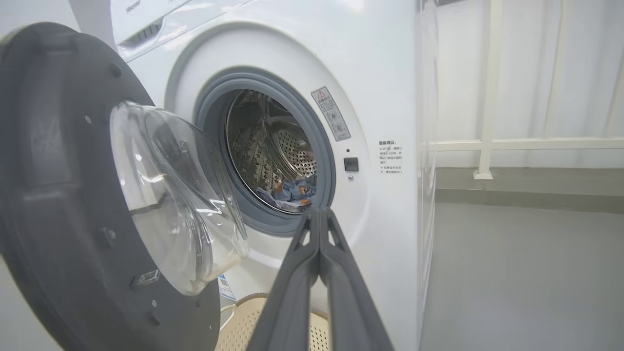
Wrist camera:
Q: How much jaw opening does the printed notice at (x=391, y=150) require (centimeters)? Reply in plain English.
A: The physical width of the printed notice at (x=391, y=150) comes out to 3.2 centimeters.
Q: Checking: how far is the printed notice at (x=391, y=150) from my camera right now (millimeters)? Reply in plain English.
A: In this image, the depth of the printed notice at (x=391, y=150) is roughly 325 millimeters.
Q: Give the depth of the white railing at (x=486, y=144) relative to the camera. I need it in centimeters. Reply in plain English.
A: The white railing at (x=486, y=144) appears at a camera distance of 108.6 centimeters.
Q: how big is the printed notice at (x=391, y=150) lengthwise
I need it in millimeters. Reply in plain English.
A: Taking its longest dimension, the printed notice at (x=391, y=150) measures about 48 millimeters.
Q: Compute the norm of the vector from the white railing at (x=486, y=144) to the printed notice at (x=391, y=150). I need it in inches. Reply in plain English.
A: The Euclidean distance from the white railing at (x=486, y=144) to the printed notice at (x=391, y=150) measures 41.4 inches.
